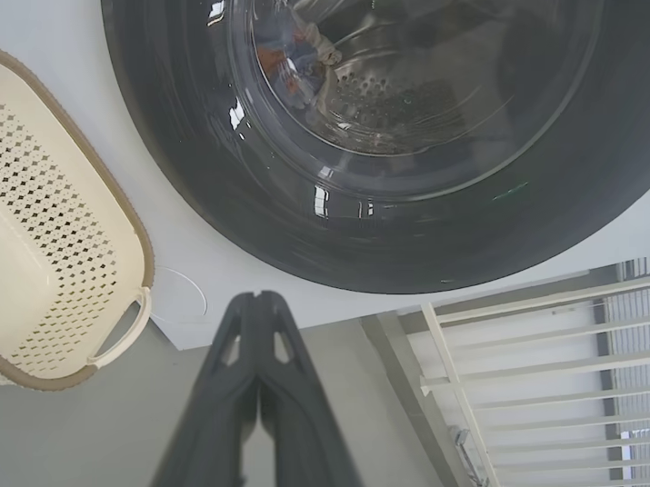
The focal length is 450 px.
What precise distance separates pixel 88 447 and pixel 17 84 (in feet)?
1.380

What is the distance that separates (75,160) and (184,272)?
0.586 ft

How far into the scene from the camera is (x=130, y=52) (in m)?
0.340

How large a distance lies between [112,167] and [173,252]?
0.396ft

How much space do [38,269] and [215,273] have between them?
0.669ft

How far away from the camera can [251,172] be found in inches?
16.68

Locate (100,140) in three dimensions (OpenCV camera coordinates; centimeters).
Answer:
(-22.9, -10.5, 42.5)

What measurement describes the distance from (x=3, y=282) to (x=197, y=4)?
1.218 ft

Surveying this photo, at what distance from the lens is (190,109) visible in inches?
14.90

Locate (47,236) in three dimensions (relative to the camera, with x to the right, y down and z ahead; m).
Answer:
(-0.311, -0.006, 0.464)

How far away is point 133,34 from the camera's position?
0.333m

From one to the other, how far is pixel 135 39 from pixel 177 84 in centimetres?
4.8

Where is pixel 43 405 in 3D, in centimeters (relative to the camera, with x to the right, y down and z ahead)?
(-31.7, 18.5, 46.9)

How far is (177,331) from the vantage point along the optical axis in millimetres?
594

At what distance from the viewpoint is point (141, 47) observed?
34.0cm

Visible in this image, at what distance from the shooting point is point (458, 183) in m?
0.436

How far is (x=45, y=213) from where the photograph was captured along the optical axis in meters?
0.450

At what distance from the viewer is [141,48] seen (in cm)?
34.0
